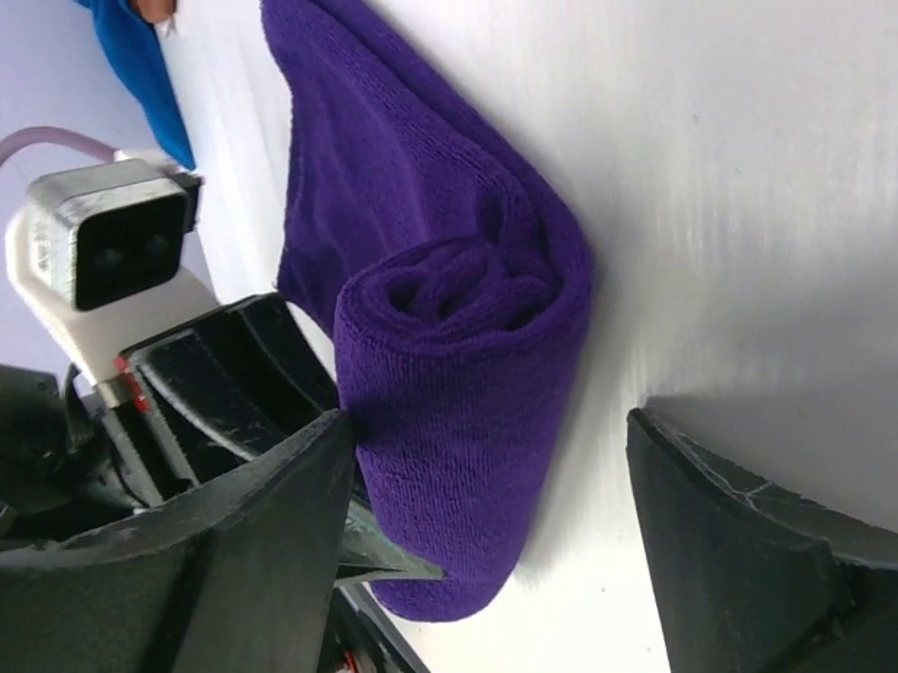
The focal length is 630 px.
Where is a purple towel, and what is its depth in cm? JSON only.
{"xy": [438, 271], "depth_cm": 14.9}
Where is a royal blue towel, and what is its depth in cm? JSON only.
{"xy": [126, 35], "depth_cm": 53.8}
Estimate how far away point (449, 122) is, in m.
0.17
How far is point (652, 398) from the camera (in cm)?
14.6
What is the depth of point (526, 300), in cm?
14.2
